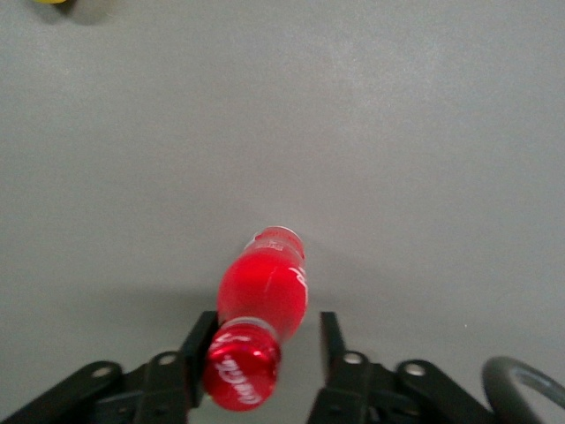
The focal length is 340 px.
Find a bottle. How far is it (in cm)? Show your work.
Location: (263, 291)
Opposite edges: (218, 311), (299, 326)
Span in pixels = √((299 - 218)² + (326 - 311)²) = 82 px
True span ≈ 3.9 cm
Distance = focal length · true span / span in pixels = 340 · 3.9 / 82 = 16.2 cm
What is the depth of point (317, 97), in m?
0.29
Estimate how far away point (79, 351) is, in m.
0.31
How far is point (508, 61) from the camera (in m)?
0.28
